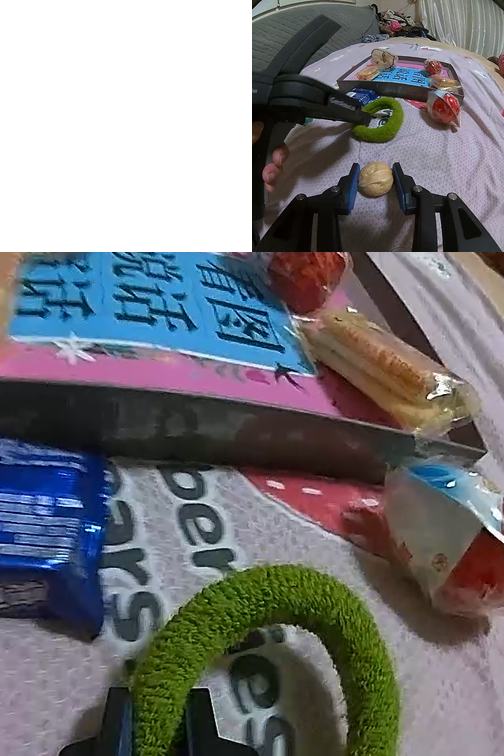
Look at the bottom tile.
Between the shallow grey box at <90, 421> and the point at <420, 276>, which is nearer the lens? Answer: Closer: the shallow grey box at <90, 421>
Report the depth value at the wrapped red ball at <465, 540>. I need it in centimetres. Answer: 16.2 centimetres from the camera.
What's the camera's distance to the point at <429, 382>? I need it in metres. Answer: Somewhere near 0.212 metres.
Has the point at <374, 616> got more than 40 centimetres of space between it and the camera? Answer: no
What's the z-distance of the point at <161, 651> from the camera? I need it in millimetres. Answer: Maybe 113 millimetres.
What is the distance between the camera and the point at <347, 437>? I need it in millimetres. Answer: About 194 millimetres from the camera.
